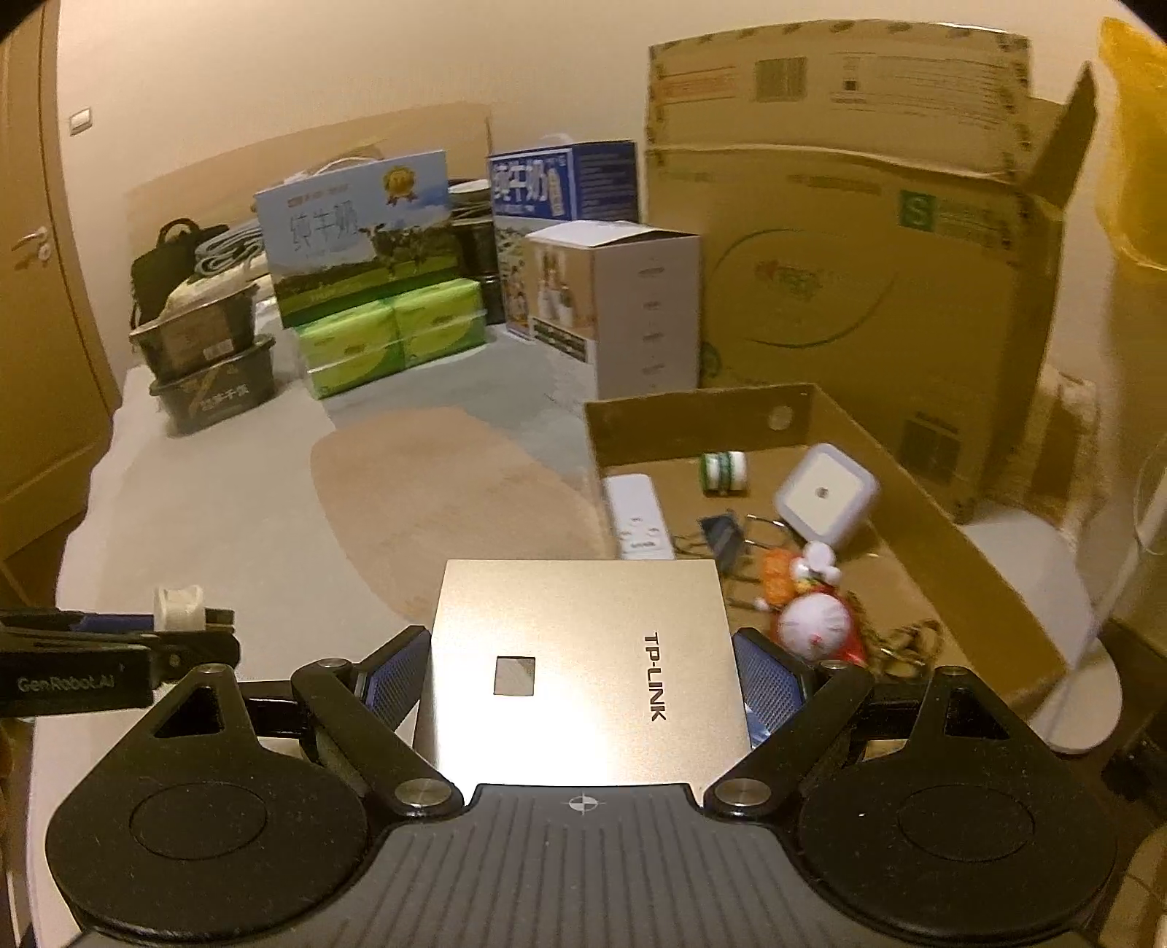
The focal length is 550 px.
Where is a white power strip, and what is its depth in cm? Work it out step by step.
Location: (639, 515)
Edge pixels: (610, 525), (662, 512)
Span in pixels = √((662 − 610)² + (525 − 512)²) = 54 px
Physical span ≈ 3.9 cm
Depth = focal length × physical span / span in pixels = 550 × 3.9 / 54 = 39.7 cm
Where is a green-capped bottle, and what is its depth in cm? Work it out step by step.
Location: (724, 472)
Edge pixels: (699, 475), (746, 473)
Span in pixels = √((746 − 699)² + (475 − 473)²) = 47 px
Physical span ≈ 3.8 cm
Depth = focal length × physical span / span in pixels = 550 × 3.8 / 47 = 44.5 cm
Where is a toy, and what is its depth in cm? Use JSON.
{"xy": [814, 620], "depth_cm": 26.7}
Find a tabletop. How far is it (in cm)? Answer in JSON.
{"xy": [219, 526], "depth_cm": 44.5}
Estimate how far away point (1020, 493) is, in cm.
39.7
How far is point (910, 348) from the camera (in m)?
0.356
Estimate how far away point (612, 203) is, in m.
0.556
